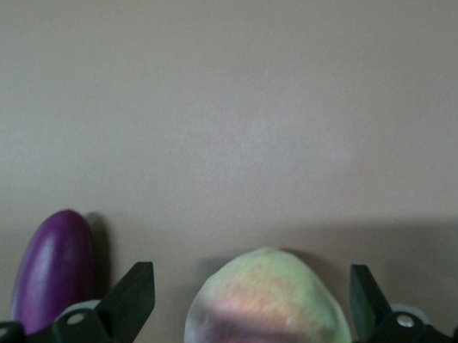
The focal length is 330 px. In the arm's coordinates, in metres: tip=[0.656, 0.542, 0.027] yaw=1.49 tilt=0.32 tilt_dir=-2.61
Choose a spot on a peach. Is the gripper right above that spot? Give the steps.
Peach: at (271, 303)
Going straight down, the gripper lands at: (254, 271)
Error right in the image ≈ 0.014 m
Error up in the image ≈ -0.006 m
Image right, in the arm's axes = (cos(yaw), sin(yaw)) = (cos(1.49), sin(1.49)) = (0.081, 0.997)
Image up, in the arm's axes = (-sin(yaw), cos(yaw)) = (-0.997, 0.081)
Move = error right * image right + error up * image up = 0.014 * (0.081, 0.997) + (-0.006) * (-0.997, 0.081) = (0.007, 0.013) m
Goal = tip + move = (0.656, 0.542) + (0.007, 0.013) = (0.663, 0.555) m
Length of the move = sqrt(0.007^2 + 0.013^2) = 0.015 m
Lined up (within 0.02 m)? 0.015 < 0.02, so yes
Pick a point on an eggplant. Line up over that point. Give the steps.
Eggplant: at (52, 274)
Going straight down, the gripper lands at: (254, 271)
Error right in the image ≈ -0.109 m
Error up in the image ≈ -0.004 m
Image right, in the arm's axes = (cos(yaw), sin(yaw)) = (cos(1.49), sin(1.49)) = (0.081, 0.997)
Image up, in the arm's axes = (-sin(yaw), cos(yaw)) = (-0.997, 0.081)
Move = error right * image right + error up * image up = -0.109 * (0.081, 0.997) + (-0.004) * (-0.997, 0.081) = (-0.005, -0.109) m
Goal = tip + move = (0.656, 0.542) + (-0.005, -0.109) = (0.651, 0.433) m
Length of the move = sqrt((-0.005)^2 + (-0.109)^2) = 0.109 m
Lined up before moving (within 0.02 m)? 0.109 >= 0.02, so no
